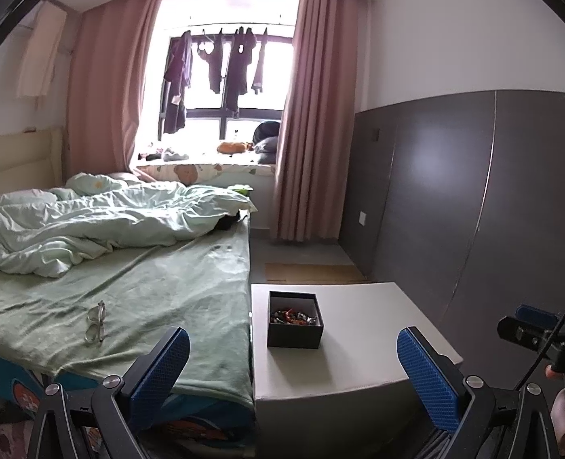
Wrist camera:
Input: Tell me the distance from the viewpoint to the spot at (300, 63). Give it in metres. Roughly is fine.
Output: 1.6
Input: what depth is the spot at (261, 260) at
Give it in metres. Roughly is fine.
Output: 1.8
Input: Tell me how far into the scene the spot at (488, 206) sits, measured from the camera. Give it in metres. Roughly is fine.
Output: 0.7
Input: Relative to the camera, is the spot at (445, 225) nearer than the spot at (362, 182)?
Output: Yes
Input: Tell me which of the spot at (386, 181) and the spot at (260, 398) sits nearer to the lens.
Output: spot at (260, 398)
Input: Please compute the straight-line distance between the spot at (362, 182) and the spot at (386, 181). Give it in metres. Roughly is fine.
Output: 0.3
